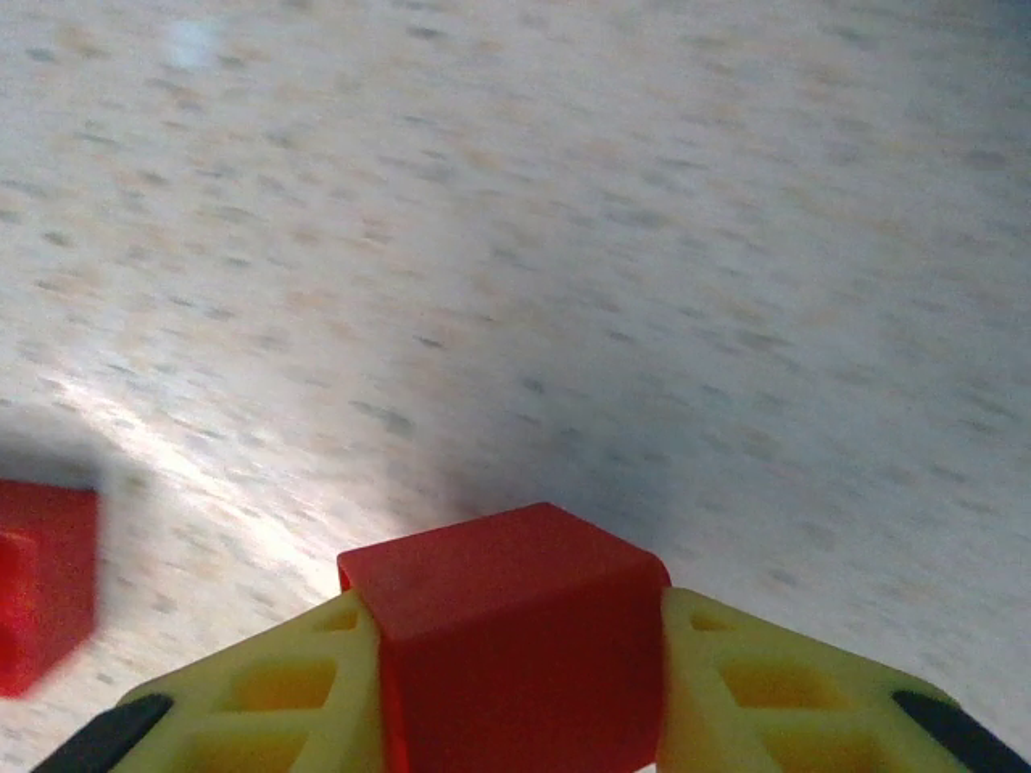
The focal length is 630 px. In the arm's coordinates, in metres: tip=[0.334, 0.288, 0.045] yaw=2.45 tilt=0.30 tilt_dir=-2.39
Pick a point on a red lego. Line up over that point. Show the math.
Red lego: at (49, 524)
Going straight down, the gripper lands at: (527, 627)
Error right in the picture ≈ -0.081 m
Error up in the picture ≈ 0.010 m
Picture right, in the arm's axes = (cos(yaw), sin(yaw)) = (cos(2.45), sin(2.45)) = (-0.770, 0.638)
Picture up, in the arm's axes = (-sin(yaw), cos(yaw)) = (-0.638, -0.770)
Move = error right · picture right + error up · picture up = -0.081 · (-0.770, 0.638) + 0.010 · (-0.638, -0.770) = (0.056, -0.059) m
Target = tip + move = (0.334, 0.288) + (0.056, -0.059) = (0.390, 0.229) m
Distance to move = √(0.056² + (-0.059)²) = 0.081 m
Lined up before moving (within 0.02 m)? 0.081 ≥ 0.02, so no
